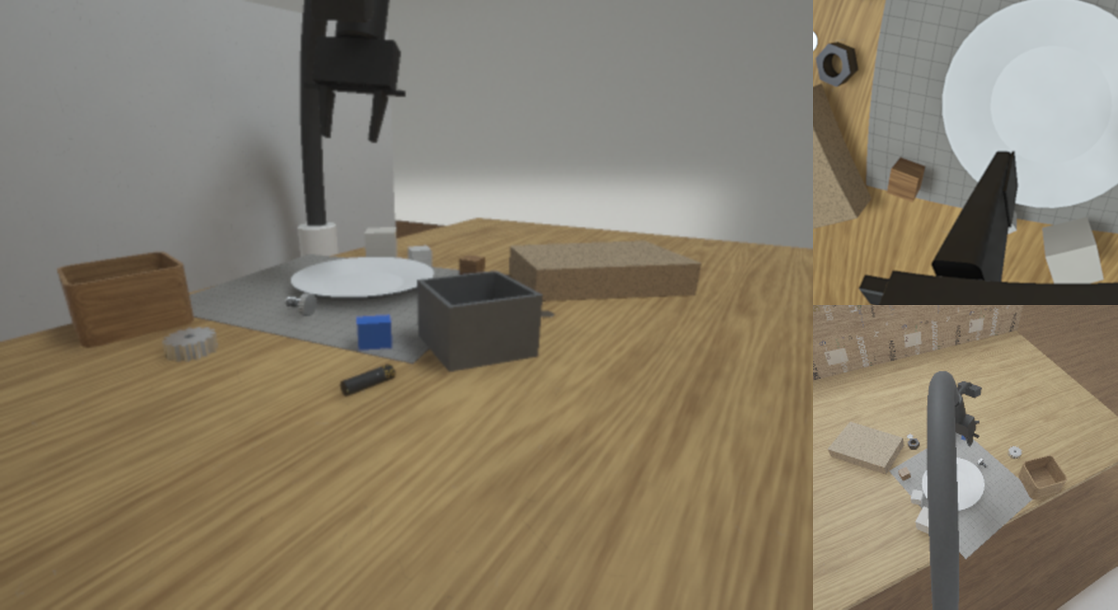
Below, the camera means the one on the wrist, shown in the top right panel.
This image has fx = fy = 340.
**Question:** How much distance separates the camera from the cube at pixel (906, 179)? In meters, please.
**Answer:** About 0.348 m.

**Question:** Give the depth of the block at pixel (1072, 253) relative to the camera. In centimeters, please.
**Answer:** About 32.7 cm.

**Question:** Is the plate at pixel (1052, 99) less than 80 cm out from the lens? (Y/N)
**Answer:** Y.

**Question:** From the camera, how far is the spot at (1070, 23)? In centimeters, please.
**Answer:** About 28.3 cm.

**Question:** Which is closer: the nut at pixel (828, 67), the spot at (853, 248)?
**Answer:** The nut at pixel (828, 67).

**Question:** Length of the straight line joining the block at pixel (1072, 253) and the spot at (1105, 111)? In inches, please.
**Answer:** About 5.9 in.

